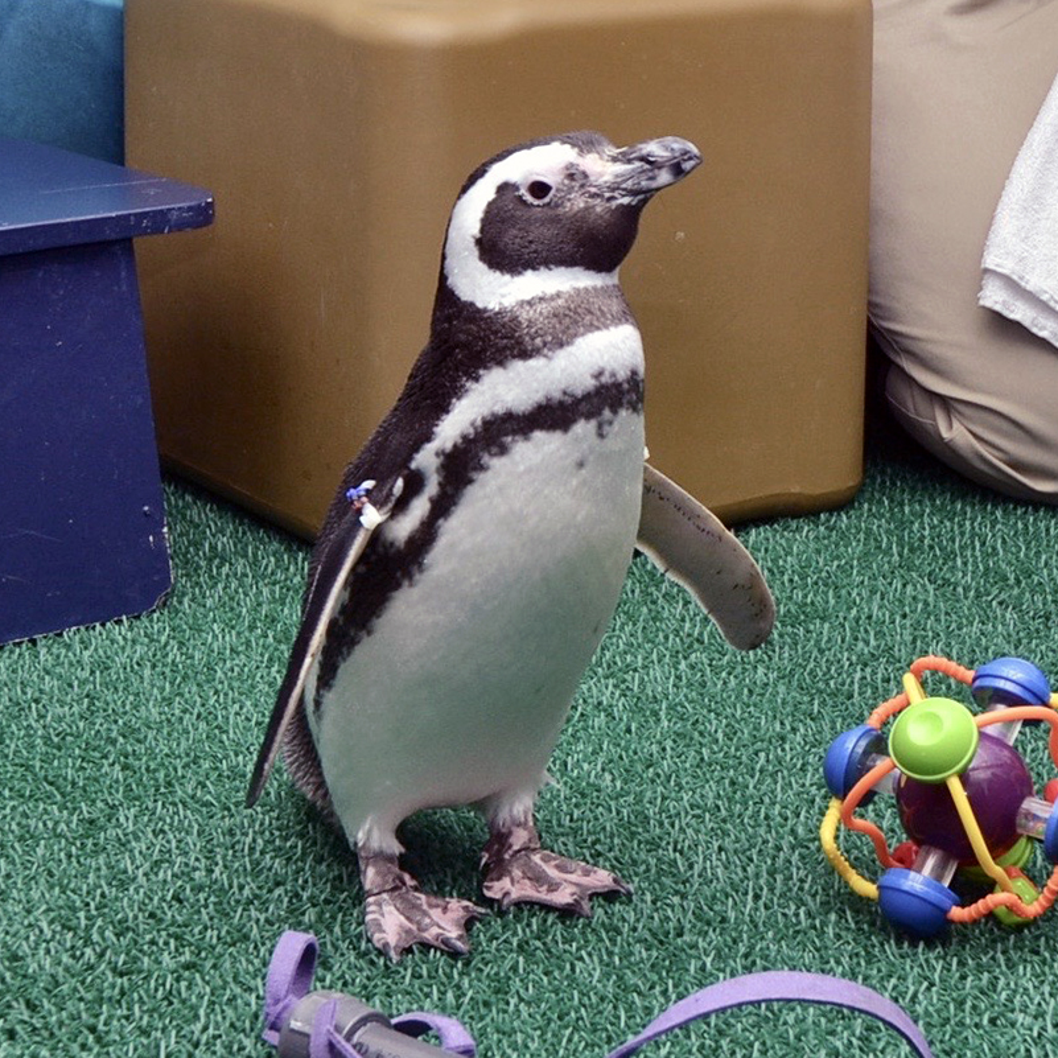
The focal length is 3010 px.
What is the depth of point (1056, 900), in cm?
195.1
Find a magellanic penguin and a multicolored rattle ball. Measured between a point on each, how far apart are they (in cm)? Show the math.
Magellanic penguin: pixel (494, 539), depth ≈ 181.4 cm
Multicolored rattle ball: pixel (966, 797), depth ≈ 188.1 cm
Difference across the image ≈ 33.5 cm
Depth difference = 188.1 − 181.4 = 6.7 cm
Straight-line distance = √(difference across the image² + depth difference²) = √(33.5² + 6.7²) = 34.2 cm
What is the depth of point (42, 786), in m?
2.170
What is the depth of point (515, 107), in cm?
249.8
